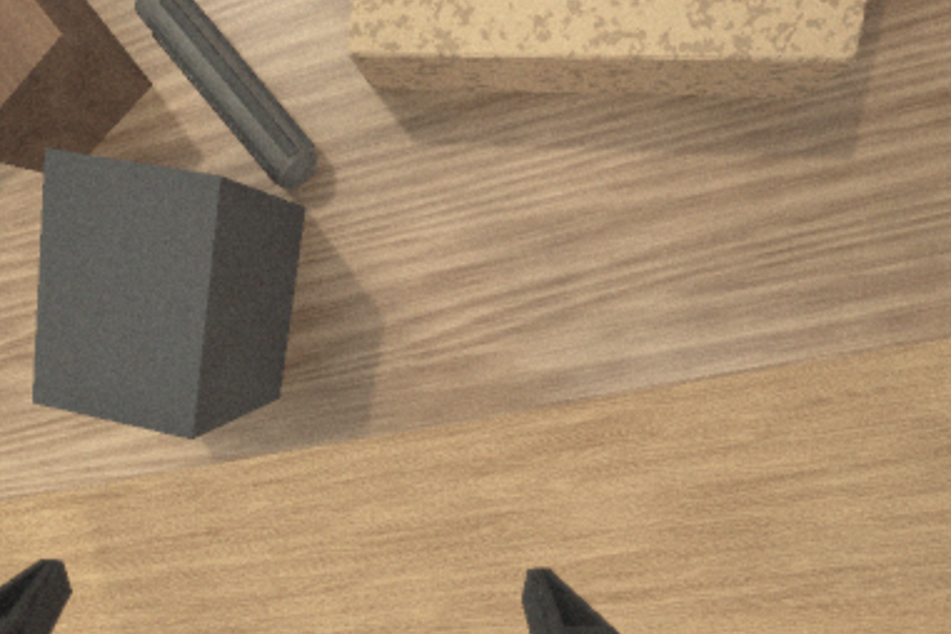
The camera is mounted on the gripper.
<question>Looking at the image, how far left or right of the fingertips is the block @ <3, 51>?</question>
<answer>left: 91 mm</answer>
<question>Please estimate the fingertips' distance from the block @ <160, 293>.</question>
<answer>92 mm</answer>
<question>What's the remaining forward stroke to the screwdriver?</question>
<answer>150 mm</answer>
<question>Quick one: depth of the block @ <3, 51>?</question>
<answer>187 mm</answer>
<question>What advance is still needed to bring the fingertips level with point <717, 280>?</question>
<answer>111 mm</answer>
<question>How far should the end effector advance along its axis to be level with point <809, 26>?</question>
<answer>101 mm</answer>
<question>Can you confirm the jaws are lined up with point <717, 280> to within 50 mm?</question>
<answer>no</answer>
